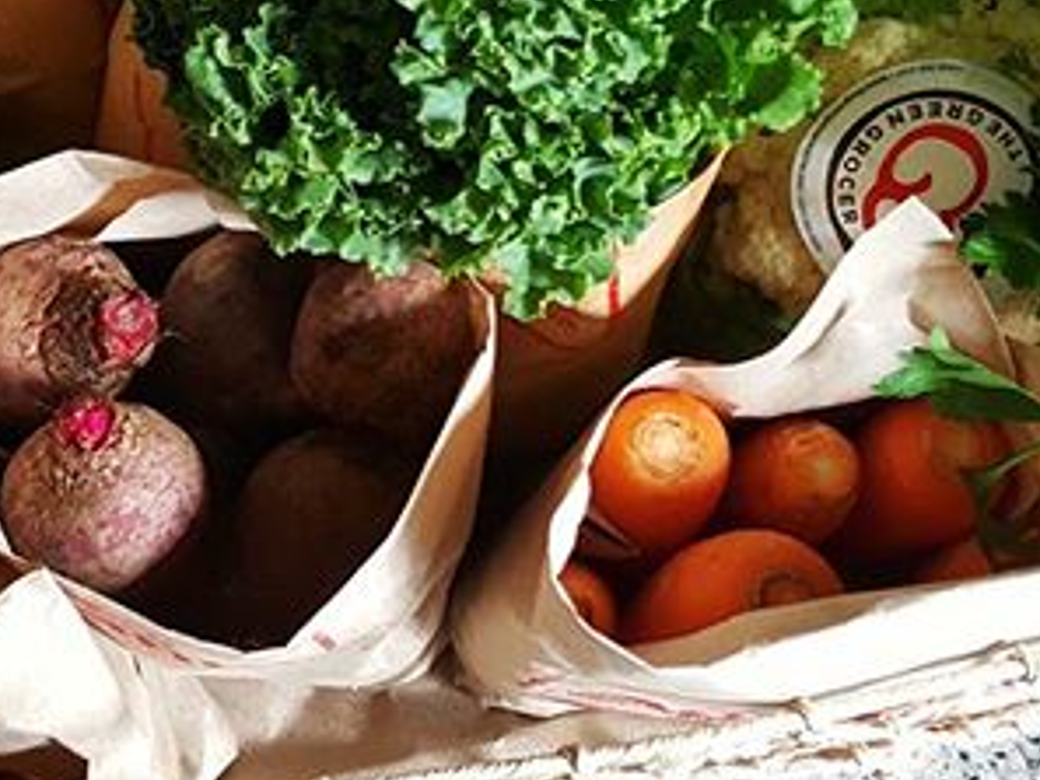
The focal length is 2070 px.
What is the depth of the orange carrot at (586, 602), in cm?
82.3
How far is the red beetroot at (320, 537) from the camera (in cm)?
81.5
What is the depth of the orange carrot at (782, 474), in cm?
82.1
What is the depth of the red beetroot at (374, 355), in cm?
80.7
